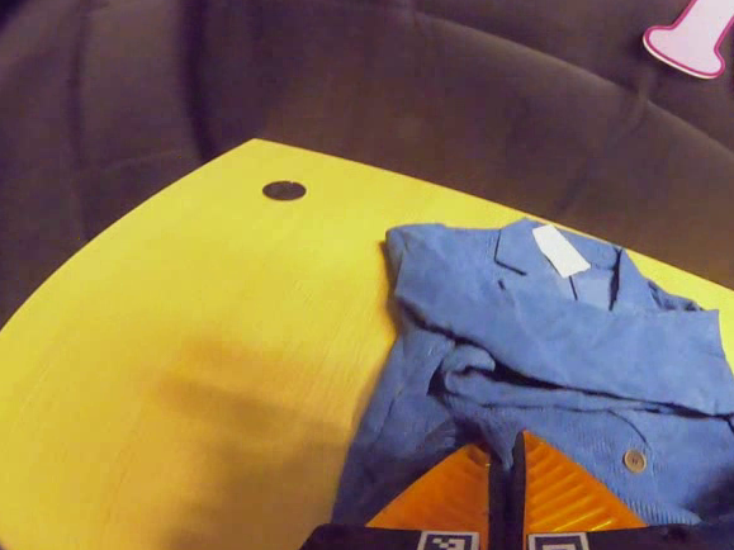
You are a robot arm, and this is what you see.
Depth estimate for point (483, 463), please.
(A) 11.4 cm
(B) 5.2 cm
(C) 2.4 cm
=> (A) 11.4 cm
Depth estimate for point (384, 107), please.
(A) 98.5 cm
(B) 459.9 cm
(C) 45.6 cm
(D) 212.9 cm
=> (C) 45.6 cm
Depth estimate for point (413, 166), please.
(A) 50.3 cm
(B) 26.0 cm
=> (A) 50.3 cm
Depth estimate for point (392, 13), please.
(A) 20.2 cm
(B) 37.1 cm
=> (B) 37.1 cm
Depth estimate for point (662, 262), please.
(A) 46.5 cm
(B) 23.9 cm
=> (A) 46.5 cm
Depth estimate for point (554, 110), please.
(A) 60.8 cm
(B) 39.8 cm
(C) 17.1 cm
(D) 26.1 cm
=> (B) 39.8 cm
